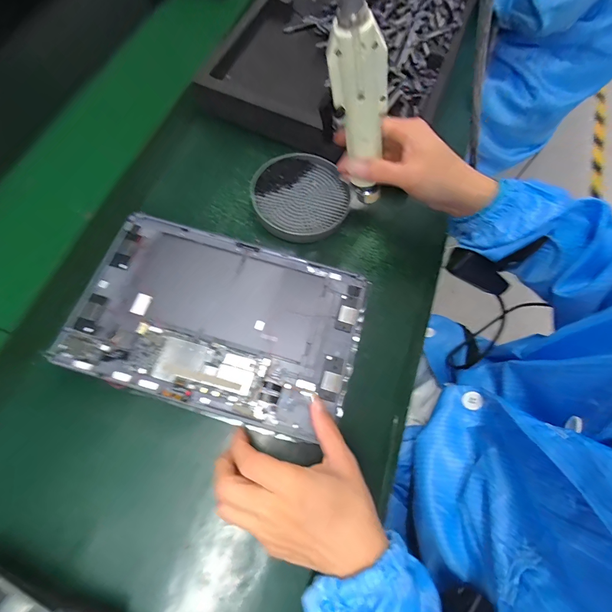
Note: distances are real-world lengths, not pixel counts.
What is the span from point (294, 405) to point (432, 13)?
0.574 metres

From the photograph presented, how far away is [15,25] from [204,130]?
74.8cm

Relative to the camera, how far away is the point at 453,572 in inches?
11.52

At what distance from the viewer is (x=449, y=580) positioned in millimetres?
300

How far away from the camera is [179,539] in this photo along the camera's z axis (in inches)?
11.09

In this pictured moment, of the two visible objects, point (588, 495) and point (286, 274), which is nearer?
point (588, 495)

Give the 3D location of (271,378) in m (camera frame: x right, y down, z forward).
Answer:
(-0.031, 0.066, 0.304)

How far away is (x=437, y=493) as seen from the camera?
12.94 inches

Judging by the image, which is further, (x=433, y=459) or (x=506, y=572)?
(x=433, y=459)

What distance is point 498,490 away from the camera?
279mm

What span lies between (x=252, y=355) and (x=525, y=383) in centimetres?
26.5

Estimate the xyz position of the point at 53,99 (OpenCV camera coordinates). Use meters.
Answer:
(-0.663, -0.542, 0.879)

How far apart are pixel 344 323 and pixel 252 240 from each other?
0.146 metres

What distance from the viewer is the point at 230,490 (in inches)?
9.61

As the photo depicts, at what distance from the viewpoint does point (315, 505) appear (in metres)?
0.237

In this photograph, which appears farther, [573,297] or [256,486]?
[573,297]

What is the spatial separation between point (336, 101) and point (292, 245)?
0.153 meters

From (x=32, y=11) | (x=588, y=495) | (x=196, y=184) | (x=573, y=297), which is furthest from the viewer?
(x=32, y=11)

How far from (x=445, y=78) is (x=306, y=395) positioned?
0.484 m

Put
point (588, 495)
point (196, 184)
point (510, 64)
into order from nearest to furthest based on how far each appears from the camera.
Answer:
1. point (588, 495)
2. point (196, 184)
3. point (510, 64)

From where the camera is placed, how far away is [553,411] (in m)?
0.287

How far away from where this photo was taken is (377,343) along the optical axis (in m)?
0.345

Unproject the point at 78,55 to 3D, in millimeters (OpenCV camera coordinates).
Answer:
(-568, -624, 836)
